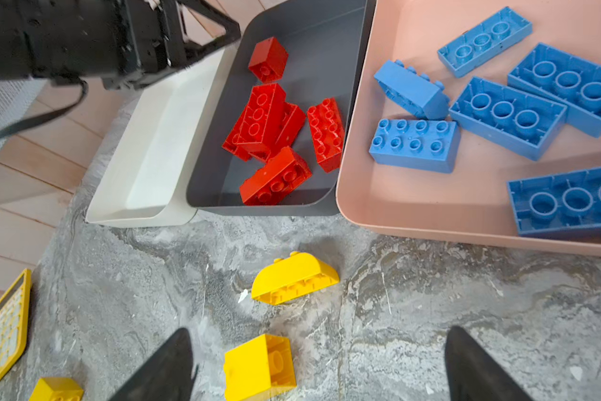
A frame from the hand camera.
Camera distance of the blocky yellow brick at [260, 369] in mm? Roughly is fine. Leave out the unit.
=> 218
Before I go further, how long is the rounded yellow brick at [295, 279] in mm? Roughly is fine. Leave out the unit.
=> 65
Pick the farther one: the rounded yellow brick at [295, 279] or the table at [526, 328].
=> rounded yellow brick
